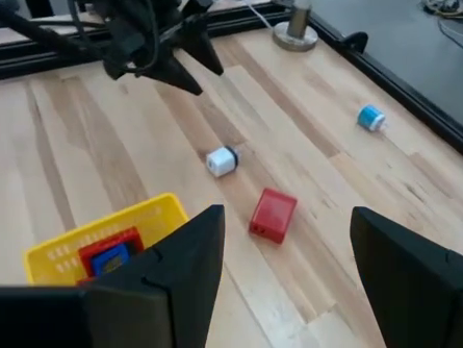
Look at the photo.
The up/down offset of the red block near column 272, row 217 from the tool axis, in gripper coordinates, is 150mm down.
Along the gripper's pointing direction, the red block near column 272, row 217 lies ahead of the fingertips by 266mm.
